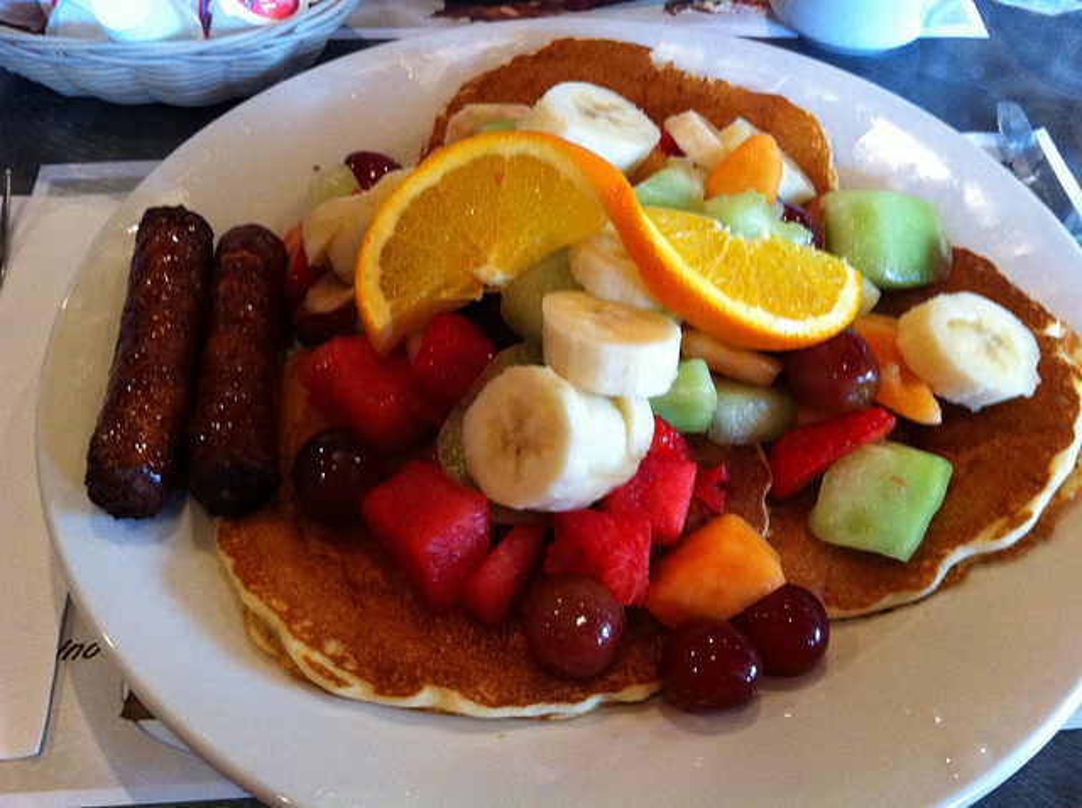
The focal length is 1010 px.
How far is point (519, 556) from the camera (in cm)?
25.1
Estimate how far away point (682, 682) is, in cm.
23.3
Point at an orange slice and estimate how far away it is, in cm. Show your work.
Pixel: (477, 223)
Opposite edges: (359, 294), (595, 156)
Size in pixels = sqrt((595 - 359)**2 + (294 - 156)**2) = 273 px
Real size ~ 7.1 cm
Distance = focal length * real size / size in pixels = 1010 * 7.1 / 273 = 26.3 cm
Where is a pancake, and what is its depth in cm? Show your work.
Pixel: (396, 633)
Opposite edges: (234, 582), (665, 633)
Size in pixels = sqrt((665 - 234)**2 + (633 - 582)**2) = 434 px
Real size ~ 10.6 cm
Distance = focal length * real size / size in pixels = 1010 * 10.6 / 434 = 24.7 cm
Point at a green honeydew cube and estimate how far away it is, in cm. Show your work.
Pixel: (881, 499)
Opposite edges: (812, 528), (952, 469)
Size in pixels = sqrt((952 - 812)**2 + (528 - 469)**2) = 152 px
Real size ~ 3.9 cm
Distance = focal length * real size / size in pixels = 1010 * 3.9 / 152 = 25.9 cm
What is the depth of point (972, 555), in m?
0.259
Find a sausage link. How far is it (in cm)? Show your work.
Pixel: (151, 365)
Opposite edges: (120, 518), (181, 207)
Size in pixels = sqrt((181 - 120)**2 + (518 - 207)**2) = 317 px
Real size ~ 8.1 cm
Distance = focal length * real size / size in pixels = 1010 * 8.1 / 317 = 25.8 cm
